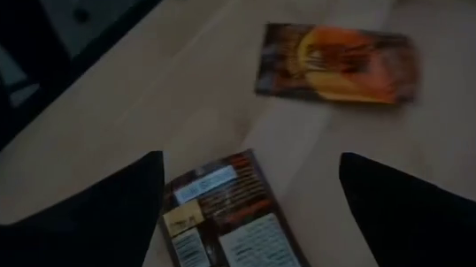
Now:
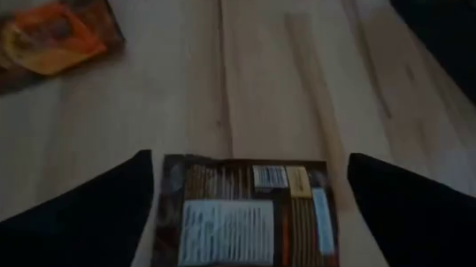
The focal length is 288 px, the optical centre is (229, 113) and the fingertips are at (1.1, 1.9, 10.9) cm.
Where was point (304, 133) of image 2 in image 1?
out of view
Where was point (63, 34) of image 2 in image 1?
[355, 67]
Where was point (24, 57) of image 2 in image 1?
[309, 72]
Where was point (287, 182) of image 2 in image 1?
out of view
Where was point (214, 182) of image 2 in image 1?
out of view
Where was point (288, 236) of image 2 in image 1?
out of view
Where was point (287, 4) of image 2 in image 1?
out of view
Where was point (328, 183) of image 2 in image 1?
out of view
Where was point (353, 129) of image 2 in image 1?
out of view
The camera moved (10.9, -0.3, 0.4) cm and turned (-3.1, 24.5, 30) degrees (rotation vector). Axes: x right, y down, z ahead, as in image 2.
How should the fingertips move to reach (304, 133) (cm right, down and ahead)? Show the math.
Match in image 1: out of view, so can't triangulate
Depth by eye ≈ 24.0 cm
Right of the camera = (x − centre x) × depth ÷ focal length = (304 − 229) × 24.0 ÷ 288 = 6.2 cm
Down from the camera = (y − centre y) × depth ÷ focal length = (133 − 113) × 24.0 ÷ 288 = 1.7 cm
Offset = (right, down, depth) − fingertips = (6.2, 1.7, 24.0) − (1.1, 1.9, 10.9) = (5.1, -0.2, 13.1) cm
Between the fingers? no
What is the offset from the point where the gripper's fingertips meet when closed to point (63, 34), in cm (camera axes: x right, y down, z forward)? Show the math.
Match in image 1: (355, 67)
Lens distortion: small
Corrected for the turn = (355, 67) rotated by (3.1, -24.5, -30) degrees = (190, 32)
Parallax in x = 190 − 63 = 127 px
Pixels from centre = 190 − 229 = -39 px
Depth = (focal length × move right − pixels from centre × move ahead) ÷ parallax = (288 × 10.9 − (-39) × 0.4) ÷ 127 = (3139.2 − (-15.6)) ÷ 127 = 3154.8 ÷ 127 = 24.8 cm
Right of the camera ≈ -14.5 cm
Down from the camera ≈ -6.9 cm
Offset = (right, down, depth) − fingertips = (-14.5, -6.9, 24.8) − (1.1, 1.9, 10.9) = (-15.6, -8.8, 13.9) cm
Between the fingers? no
